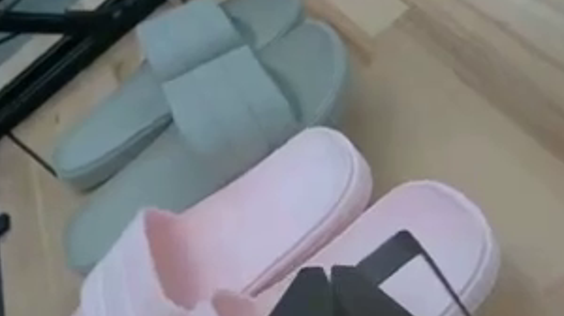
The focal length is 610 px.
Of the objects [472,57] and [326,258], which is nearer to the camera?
[326,258]

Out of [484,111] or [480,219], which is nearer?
[480,219]

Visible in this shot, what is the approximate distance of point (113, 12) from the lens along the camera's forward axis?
30.29 inches

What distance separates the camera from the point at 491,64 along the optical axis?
0.46 m

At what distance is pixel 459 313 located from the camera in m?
0.28

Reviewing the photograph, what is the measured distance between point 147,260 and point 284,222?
8.4 centimetres

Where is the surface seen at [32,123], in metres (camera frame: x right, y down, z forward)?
(-0.316, -0.044, 0.770)

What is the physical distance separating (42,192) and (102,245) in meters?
0.27

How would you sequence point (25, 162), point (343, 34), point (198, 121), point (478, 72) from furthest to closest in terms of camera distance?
point (25, 162)
point (343, 34)
point (478, 72)
point (198, 121)

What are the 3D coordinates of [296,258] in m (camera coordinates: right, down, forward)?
(0.008, 0.058, 0.347)

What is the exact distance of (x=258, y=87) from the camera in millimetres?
423

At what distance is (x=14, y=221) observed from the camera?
0.66m

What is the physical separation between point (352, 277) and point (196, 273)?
28.1 cm

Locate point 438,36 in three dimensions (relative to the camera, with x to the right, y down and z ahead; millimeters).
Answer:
(128, -98, 501)

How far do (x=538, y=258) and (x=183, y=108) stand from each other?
0.821 ft

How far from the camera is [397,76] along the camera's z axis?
1.630 ft

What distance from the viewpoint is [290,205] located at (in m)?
0.37

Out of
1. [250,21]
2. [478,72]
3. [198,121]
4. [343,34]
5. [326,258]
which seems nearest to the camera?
[326,258]

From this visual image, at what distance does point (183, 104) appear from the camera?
1.415 feet

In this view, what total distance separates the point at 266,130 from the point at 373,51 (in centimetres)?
17.0

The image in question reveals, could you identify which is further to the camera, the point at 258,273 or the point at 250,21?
the point at 250,21

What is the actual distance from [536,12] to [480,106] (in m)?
0.09

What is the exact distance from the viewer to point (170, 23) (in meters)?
0.51
